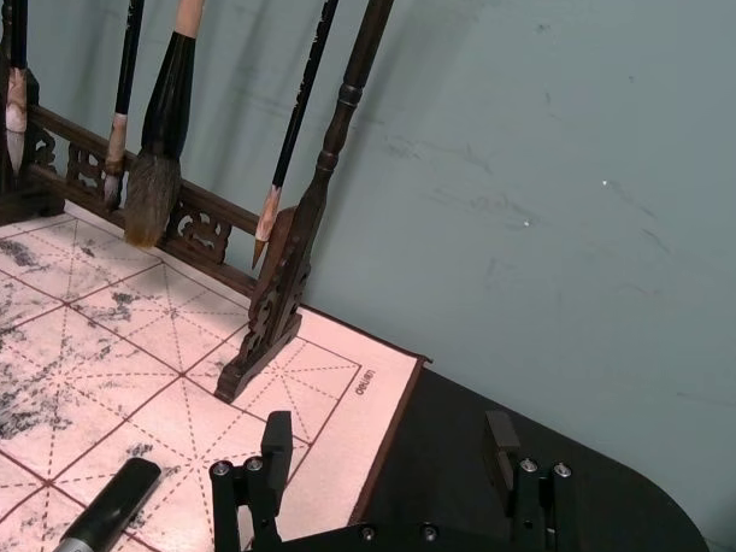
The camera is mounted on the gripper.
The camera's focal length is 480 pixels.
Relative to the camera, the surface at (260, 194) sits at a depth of 428 millimeters.
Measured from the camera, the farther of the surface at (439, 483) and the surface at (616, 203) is the surface at (616, 203).
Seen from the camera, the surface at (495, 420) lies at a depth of 156 millimeters.
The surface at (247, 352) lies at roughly 310 millimeters from the camera.
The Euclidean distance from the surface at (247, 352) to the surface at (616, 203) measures 287 millimeters.
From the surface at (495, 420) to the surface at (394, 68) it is 292 millimeters.
